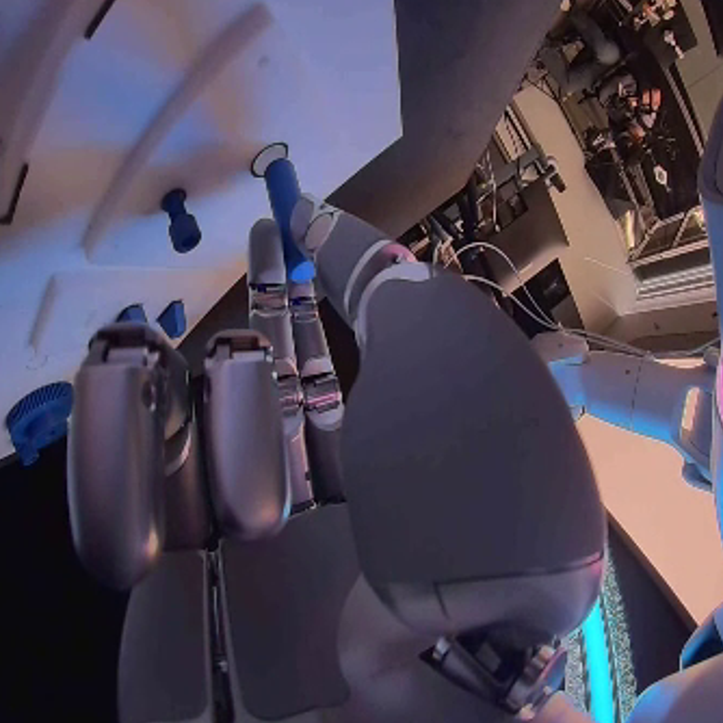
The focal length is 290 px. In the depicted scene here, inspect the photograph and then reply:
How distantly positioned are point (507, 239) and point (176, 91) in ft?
5.249

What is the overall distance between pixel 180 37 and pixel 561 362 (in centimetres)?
50.9

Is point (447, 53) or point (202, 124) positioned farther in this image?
point (447, 53)

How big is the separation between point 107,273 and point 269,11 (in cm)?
12.0

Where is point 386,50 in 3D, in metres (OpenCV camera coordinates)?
(0.012, -0.125, 0.112)

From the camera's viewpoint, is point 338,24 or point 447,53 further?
point 447,53

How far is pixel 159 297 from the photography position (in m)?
0.161

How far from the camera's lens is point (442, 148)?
0.297 meters

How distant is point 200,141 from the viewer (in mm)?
88

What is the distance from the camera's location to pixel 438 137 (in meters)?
0.261

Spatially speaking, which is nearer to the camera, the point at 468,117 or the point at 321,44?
the point at 321,44

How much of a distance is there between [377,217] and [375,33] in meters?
0.290

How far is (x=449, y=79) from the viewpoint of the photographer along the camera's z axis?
0.563ft

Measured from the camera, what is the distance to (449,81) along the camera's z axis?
17.4cm

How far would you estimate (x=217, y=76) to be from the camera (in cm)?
7.0

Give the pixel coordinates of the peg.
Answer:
[288,211]

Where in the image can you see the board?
[115,7]

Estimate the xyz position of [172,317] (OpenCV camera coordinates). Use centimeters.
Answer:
(-13.4, -2.3, 17.9)

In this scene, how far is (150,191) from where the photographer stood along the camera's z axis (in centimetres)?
9.0
